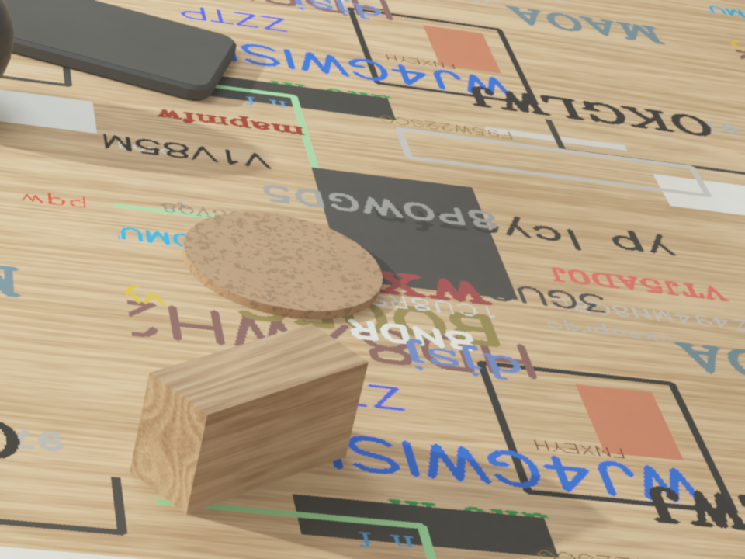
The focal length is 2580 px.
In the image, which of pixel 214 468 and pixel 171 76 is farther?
pixel 171 76

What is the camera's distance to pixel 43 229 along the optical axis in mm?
1089

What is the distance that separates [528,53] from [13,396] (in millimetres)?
502

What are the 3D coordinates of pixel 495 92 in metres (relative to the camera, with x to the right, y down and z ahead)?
(0.063, -0.096, 1.328)

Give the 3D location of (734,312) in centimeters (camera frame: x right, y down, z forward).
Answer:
(16.2, 1.5, 115.9)

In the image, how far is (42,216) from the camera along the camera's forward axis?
109.9 cm

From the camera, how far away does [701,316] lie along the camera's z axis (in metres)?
1.148

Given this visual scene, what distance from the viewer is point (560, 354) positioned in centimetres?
108.8

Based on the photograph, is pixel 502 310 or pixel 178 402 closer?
pixel 178 402

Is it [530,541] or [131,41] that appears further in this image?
[131,41]

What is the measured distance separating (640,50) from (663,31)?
0.136ft

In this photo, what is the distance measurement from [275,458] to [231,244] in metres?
0.181

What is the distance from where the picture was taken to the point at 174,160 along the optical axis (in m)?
1.175

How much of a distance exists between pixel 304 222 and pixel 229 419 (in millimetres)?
239

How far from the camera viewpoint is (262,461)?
93.9cm

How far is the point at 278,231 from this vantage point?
1124mm

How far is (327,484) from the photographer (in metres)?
0.957
